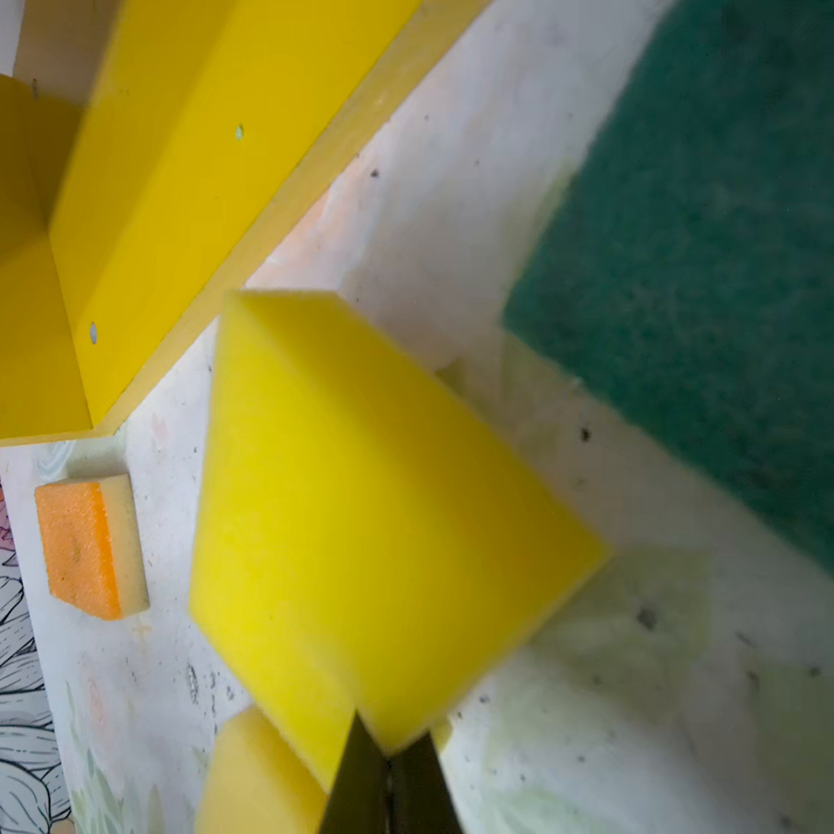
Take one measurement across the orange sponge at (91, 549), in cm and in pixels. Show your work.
Physical size ≈ 6.8 cm
Edge pixels: (81, 481), (102, 618)
Size in the image = √((102 − 81)² + (618 − 481)²) = 139 px
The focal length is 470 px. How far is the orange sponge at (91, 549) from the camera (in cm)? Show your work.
Distance from the camera = focal length × physical size / size in the image = 470 × 6.8 / 139 = 23.0 cm
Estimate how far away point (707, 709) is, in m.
0.08
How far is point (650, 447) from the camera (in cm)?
8.2
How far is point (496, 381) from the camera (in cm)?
10.1
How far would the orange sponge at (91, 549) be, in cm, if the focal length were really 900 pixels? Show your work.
Distance from the camera = focal length × physical size / size in the image = 900 × 6.8 / 139 = 44.0 cm
